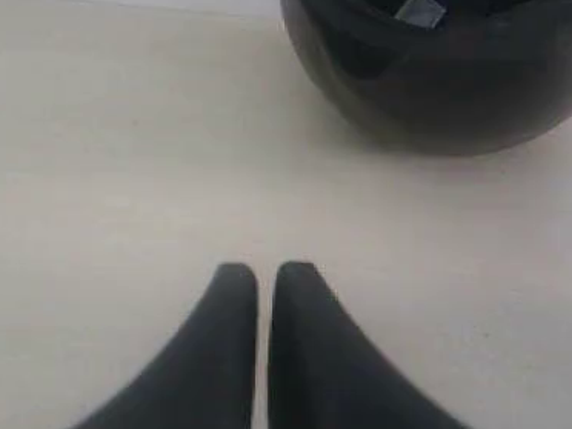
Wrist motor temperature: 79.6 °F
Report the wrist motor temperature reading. 79.6 °F
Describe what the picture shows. A pair of dark gripper fingers points over a pale, plain surface, with a dark, rounded, bowl-like object partly in view at the upper right.
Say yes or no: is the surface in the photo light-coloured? Yes, the surface is light-coloured.
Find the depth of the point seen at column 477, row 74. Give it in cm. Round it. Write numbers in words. Forty-one centimetres
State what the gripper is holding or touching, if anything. The gripper does not appear to be holding anything.
